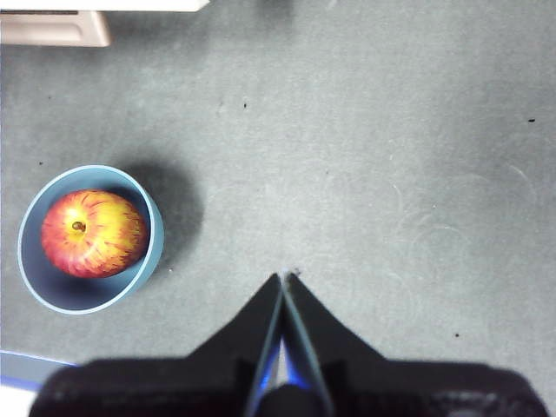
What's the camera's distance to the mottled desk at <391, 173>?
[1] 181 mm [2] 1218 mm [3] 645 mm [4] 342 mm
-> [4] 342 mm
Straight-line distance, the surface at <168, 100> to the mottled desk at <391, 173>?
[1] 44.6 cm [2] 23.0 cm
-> [2] 23.0 cm
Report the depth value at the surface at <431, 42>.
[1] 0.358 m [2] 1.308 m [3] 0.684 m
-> [1] 0.358 m
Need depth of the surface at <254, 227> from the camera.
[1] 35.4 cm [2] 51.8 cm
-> [1] 35.4 cm
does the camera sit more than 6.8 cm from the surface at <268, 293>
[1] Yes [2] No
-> [1] Yes
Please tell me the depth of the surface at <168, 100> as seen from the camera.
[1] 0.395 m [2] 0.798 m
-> [1] 0.395 m
